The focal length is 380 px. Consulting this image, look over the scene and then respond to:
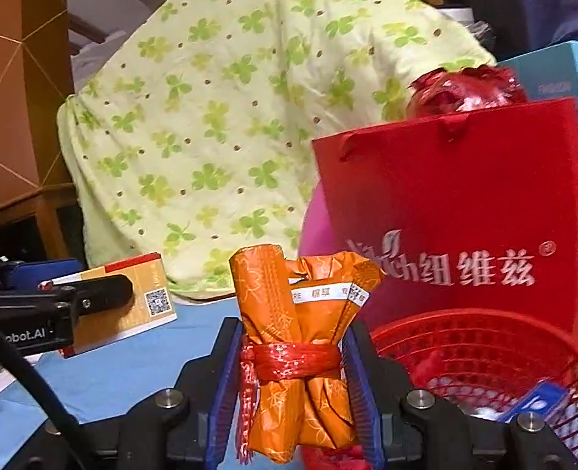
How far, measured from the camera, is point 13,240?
1.159 metres

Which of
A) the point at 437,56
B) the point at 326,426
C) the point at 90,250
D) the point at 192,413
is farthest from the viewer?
the point at 90,250

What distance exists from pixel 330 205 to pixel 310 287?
405mm

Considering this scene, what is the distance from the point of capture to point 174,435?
7.0 centimetres

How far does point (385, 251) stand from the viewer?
1.416 ft

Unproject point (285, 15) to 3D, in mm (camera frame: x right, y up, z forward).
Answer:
(-11, 677, 1014)

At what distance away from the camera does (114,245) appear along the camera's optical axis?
1.313m

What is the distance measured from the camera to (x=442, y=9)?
117.0 cm

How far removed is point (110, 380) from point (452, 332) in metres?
0.611

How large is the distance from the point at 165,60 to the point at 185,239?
67.6cm

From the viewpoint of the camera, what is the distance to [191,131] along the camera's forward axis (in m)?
1.246

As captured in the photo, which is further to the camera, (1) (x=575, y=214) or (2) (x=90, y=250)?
(2) (x=90, y=250)

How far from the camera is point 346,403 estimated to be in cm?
10.6

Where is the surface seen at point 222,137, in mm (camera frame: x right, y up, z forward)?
(-229, 332, 1240)

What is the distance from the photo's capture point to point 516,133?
27.5 cm

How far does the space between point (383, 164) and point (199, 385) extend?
33.6 cm

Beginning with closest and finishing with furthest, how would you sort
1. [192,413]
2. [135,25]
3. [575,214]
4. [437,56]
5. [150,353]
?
[192,413] → [575,214] → [437,56] → [150,353] → [135,25]

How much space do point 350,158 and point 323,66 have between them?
59.0cm

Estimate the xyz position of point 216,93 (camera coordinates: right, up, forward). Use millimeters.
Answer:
(-254, 493, 1224)

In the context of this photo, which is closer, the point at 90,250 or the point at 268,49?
the point at 268,49

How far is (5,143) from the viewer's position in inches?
42.83

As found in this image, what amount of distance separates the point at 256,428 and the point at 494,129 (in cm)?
30.6
